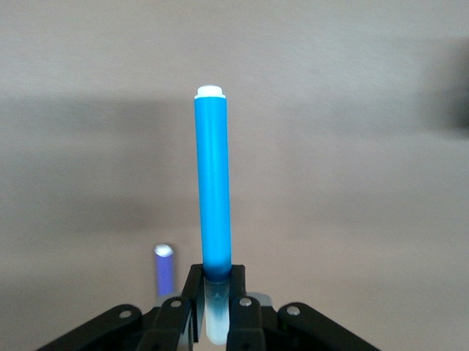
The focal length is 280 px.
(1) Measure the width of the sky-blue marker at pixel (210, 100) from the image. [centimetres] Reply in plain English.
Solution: The sky-blue marker at pixel (210, 100): about 1.4cm.
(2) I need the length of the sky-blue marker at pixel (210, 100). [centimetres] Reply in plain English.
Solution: 9.8cm.
